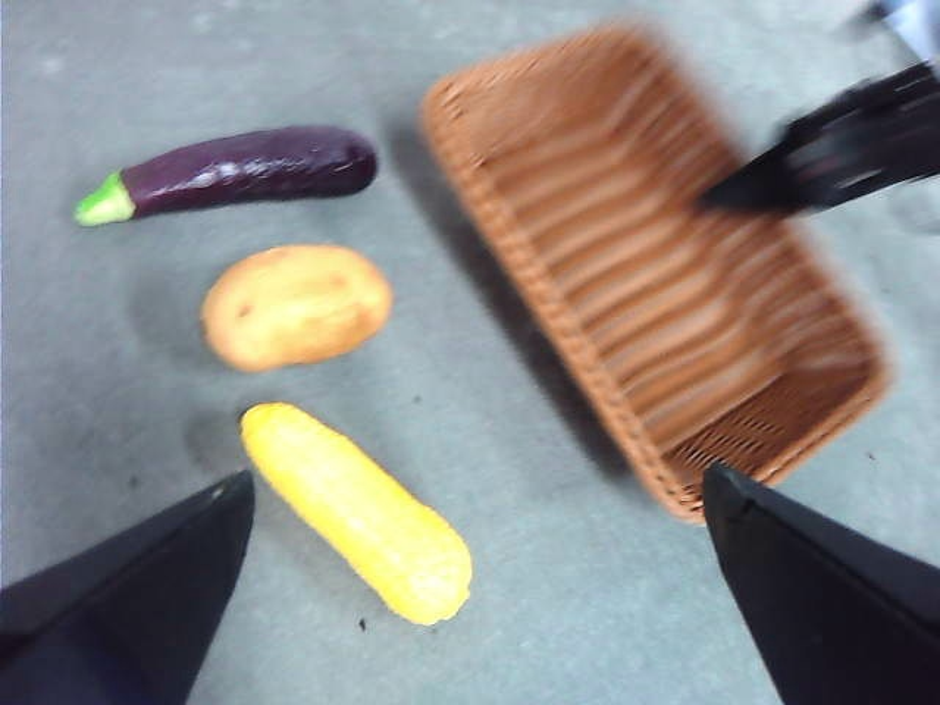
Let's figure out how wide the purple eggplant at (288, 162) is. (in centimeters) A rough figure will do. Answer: Approx. 4 centimeters
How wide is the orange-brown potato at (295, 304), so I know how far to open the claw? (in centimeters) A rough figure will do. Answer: Approx. 6 centimeters
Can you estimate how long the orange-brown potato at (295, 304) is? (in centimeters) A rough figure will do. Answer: Approx. 9 centimeters
